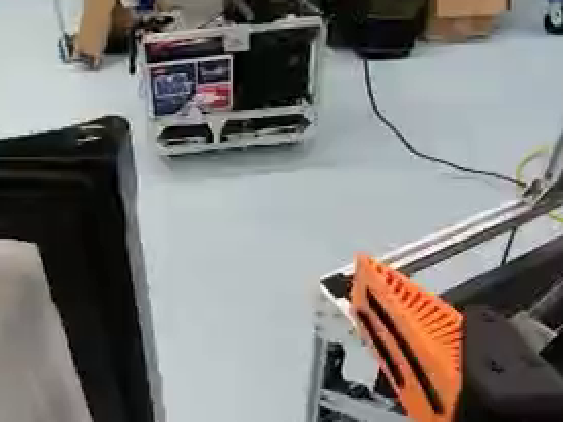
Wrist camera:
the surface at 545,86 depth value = 85.6 in.
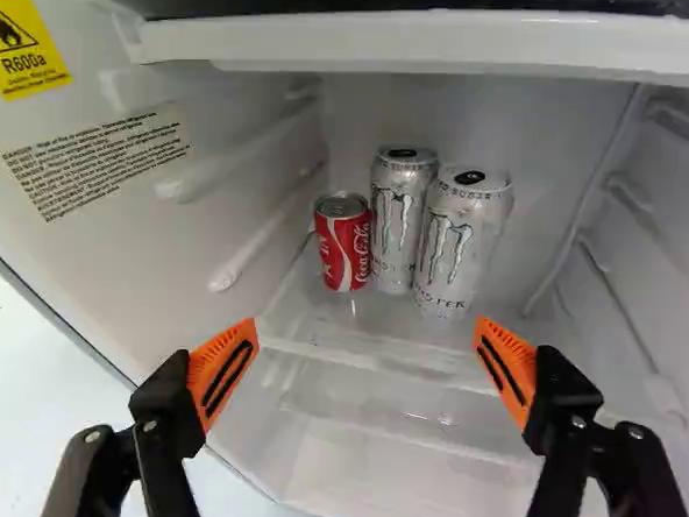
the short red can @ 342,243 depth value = 11.0 in.
